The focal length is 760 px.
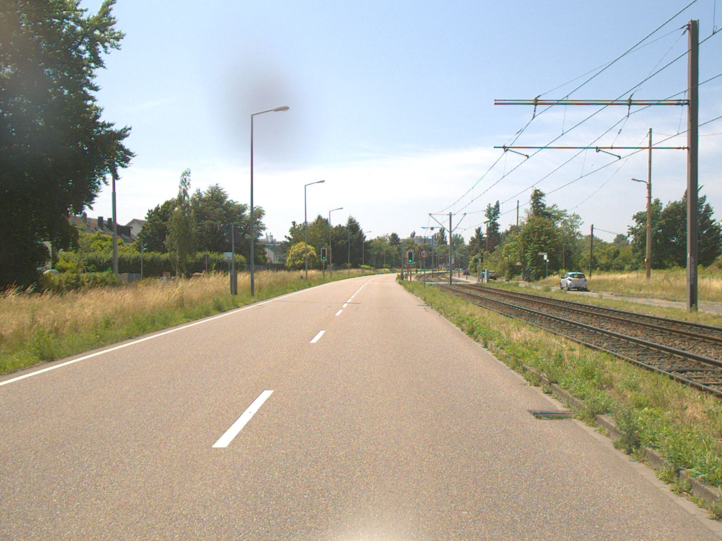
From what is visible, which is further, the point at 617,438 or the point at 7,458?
the point at 617,438

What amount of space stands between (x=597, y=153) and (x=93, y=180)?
21090mm

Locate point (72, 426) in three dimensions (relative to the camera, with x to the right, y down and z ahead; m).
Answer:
(-2.82, 1.45, 7.56)

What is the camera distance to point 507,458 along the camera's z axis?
6285 millimetres

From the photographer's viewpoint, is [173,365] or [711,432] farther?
[173,365]

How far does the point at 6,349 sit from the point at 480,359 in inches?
332

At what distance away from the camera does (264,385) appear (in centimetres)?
1006

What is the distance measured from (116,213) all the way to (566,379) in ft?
168

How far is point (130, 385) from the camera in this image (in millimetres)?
10070

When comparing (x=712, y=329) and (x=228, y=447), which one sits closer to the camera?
(x=228, y=447)

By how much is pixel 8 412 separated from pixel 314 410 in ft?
10.7

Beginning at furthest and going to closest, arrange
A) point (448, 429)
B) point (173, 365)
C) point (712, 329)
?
point (712, 329)
point (173, 365)
point (448, 429)

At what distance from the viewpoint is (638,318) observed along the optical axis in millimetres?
28065

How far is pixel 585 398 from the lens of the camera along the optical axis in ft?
27.2

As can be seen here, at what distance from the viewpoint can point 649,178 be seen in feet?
179

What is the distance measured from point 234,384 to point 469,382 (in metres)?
3.19

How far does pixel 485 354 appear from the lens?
13852 millimetres

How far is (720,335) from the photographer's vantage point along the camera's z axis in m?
20.7

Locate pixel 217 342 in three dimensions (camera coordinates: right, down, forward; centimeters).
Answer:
(-297, 142, 1590)

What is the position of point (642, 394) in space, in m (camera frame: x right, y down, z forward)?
(2.90, 1.23, 7.67)

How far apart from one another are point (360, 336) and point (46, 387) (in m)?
8.50

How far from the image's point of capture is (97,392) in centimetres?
971

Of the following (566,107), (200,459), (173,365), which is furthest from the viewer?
(566,107)
